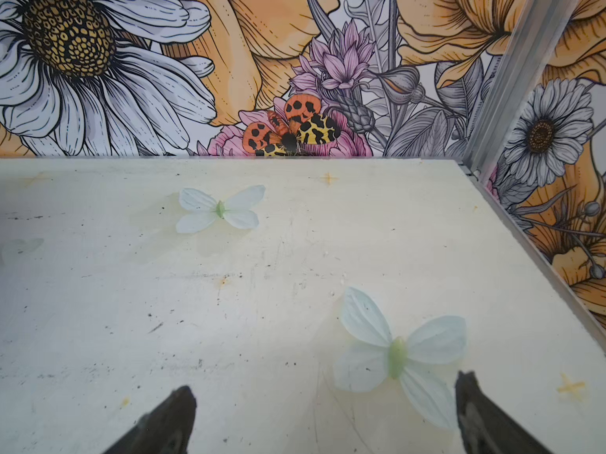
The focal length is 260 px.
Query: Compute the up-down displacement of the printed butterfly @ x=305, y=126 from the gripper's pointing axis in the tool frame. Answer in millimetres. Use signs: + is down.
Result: -60
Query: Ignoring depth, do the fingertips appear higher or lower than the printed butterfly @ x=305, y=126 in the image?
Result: lower
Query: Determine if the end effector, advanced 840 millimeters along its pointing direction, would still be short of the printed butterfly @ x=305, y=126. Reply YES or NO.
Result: NO
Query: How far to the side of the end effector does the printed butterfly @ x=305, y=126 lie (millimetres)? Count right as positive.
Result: -27
